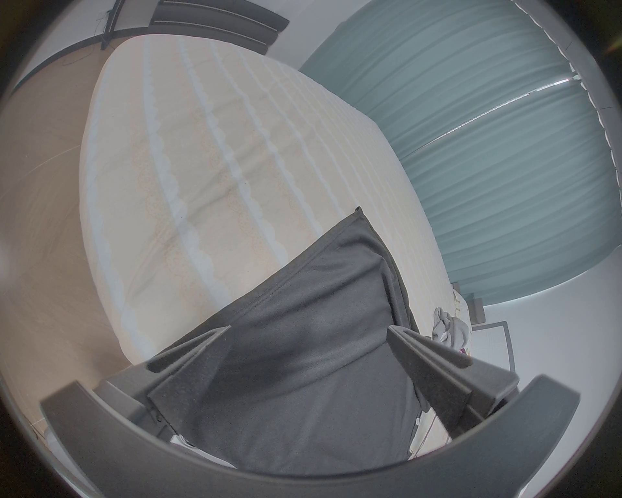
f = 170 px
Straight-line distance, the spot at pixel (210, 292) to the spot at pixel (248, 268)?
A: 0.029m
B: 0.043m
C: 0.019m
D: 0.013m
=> B: 0.043m
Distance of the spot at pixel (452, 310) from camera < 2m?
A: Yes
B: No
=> A: Yes
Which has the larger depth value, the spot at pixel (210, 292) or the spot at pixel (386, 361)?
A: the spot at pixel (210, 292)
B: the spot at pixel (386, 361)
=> B: the spot at pixel (386, 361)
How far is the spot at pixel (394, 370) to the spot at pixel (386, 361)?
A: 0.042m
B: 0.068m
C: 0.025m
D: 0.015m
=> A: 0.042m
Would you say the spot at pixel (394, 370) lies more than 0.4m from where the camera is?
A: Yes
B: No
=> B: No
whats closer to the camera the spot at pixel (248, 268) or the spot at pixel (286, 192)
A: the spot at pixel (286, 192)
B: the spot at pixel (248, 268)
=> B: the spot at pixel (248, 268)
